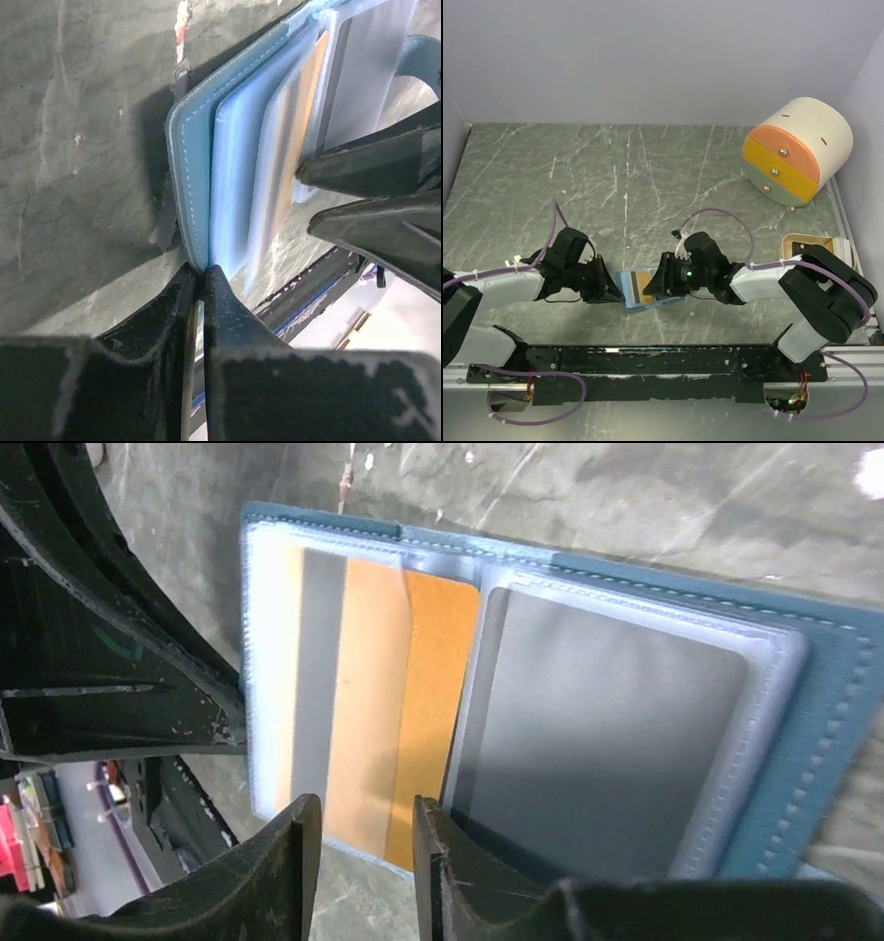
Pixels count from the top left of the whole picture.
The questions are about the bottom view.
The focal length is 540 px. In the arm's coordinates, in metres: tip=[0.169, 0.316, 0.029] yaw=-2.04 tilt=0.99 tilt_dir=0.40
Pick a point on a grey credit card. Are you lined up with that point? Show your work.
Grey credit card: at (611, 731)
Going straight down, the gripper lands at: (393, 799)
Gap right in the image ≈ 0.059 m
Gap up in the image ≈ 0.032 m
Image right, in the arm's axes = (cos(yaw), sin(yaw)) = (cos(-2.04), sin(-2.04)) = (-0.452, -0.892)
Image up, in the arm's axes = (-sin(yaw), cos(yaw)) = (0.892, -0.452)
Move = gap right × image right + gap up × image up = 0.059 × (-0.452, -0.892) + 0.032 × (0.892, -0.452) = (0.002, -0.067) m
New position = tip + move = (0.169, 0.316) + (0.002, -0.067) = (0.171, 0.249) m
Length of the move = √(0.002² + (-0.067)²) = 0.067 m
Lined up (within 0.02 m)? 0.067 ≥ 0.02, so no
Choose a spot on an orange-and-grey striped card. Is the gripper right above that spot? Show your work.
Orange-and-grey striped card: at (373, 706)
Going straight down, the gripper lands at: (393, 799)
Gap right in the image ≈ -0.006 m
Gap up in the image ≈ 0.026 m
Image right, in the arm's axes = (cos(yaw), sin(yaw)) = (cos(-2.04), sin(-2.04)) = (-0.452, -0.892)
Image up, in the arm's axes = (-sin(yaw), cos(yaw)) = (0.892, -0.452)
Move = gap right × image right + gap up × image up = -0.006 × (-0.452, -0.892) + 0.026 × (0.892, -0.452) = (0.026, -0.006) m
New position = tip + move = (0.169, 0.316) + (0.026, -0.006) = (0.195, 0.310) m
Length of the move = √(0.026² + (-0.006)²) = 0.027 m
Lined up (within 0.02 m)? 0.027 ≥ 0.02, so no
